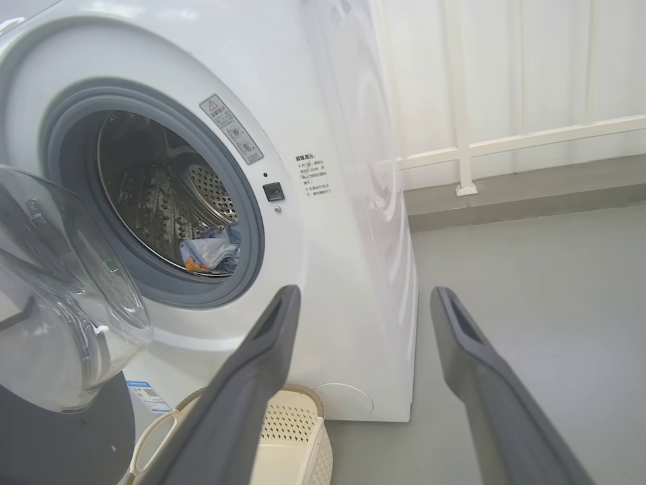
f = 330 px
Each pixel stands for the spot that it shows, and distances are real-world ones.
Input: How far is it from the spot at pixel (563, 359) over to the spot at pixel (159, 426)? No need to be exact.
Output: 0.72 m
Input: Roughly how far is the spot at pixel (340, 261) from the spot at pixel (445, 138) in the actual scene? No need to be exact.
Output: 0.89 m
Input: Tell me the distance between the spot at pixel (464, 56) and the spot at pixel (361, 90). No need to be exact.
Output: 0.74 m
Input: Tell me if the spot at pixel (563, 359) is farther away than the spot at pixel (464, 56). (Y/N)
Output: N
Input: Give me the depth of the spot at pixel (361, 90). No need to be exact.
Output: 0.46 m
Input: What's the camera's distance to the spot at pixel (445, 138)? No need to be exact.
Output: 1.10 m
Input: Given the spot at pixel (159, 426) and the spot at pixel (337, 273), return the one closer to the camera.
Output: The spot at pixel (337, 273)
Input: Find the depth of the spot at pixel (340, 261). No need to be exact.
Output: 0.40 m
